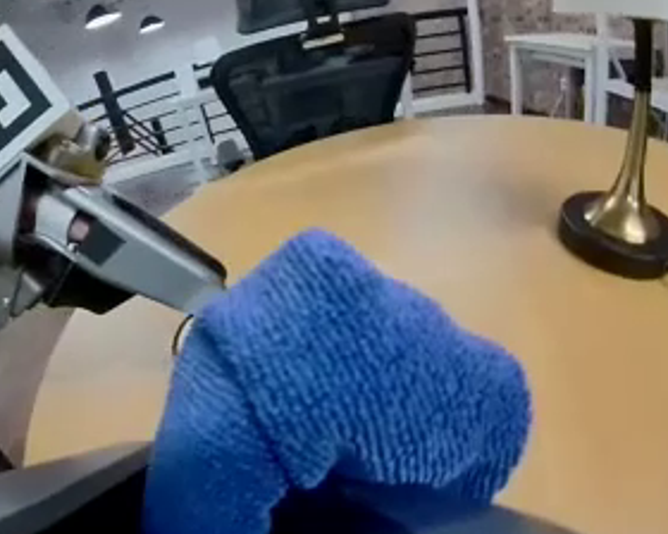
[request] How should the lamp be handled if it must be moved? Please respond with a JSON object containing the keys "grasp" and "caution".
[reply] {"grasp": "Hold the lamp firmly by its metal stem and keep it upright.", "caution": "Move it slowly, avoid pressing on the shade, and check for a power cord before lifting."}
[request] Measure the spot at pixel (201, 518) to the blue cloth located at (359, 373), straight line. Answer in cm. A rough figure will do.
[reply] around 5 cm
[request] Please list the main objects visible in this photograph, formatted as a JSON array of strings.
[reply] ["blue cloth", "round wooden table", "black office chair", "lamp with a brass-coloured stem and black base", "robotic gripper", "black railing", "white desk", "ceiling lights"]
[request] How far into the scene is the spot at pixel (411, 210), counting from the camera? Answer in cm. A rough figure will do.
[reply] around 47 cm
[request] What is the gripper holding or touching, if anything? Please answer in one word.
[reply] Cloth
[request] Does the spot at pixel (201, 518) fall at a range of less than 10 cm from the camera? Yes or no?
[reply] yes
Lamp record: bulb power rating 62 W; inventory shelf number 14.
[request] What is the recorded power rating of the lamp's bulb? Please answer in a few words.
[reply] 62 W
[request] Please report the distance between the lens and the blue cloth located at (359, 373). Answer in cm. A rough figure will do.
[reply] around 8 cm
